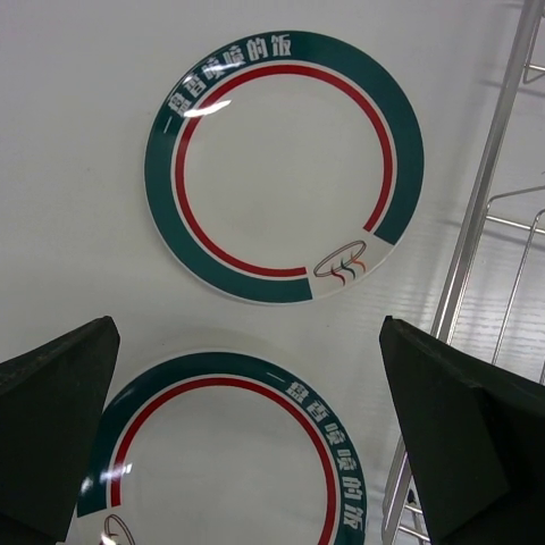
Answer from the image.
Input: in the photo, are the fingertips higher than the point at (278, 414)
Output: Yes.
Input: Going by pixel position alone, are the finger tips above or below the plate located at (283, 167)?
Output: The finger tips appear below the plate located at (283, 167) in the camera image.
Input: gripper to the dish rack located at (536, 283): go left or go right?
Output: I'd say right.
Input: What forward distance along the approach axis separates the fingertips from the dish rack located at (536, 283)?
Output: 106 millimetres along the approach axis.
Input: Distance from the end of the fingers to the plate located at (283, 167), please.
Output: I estimate 207 millimetres.
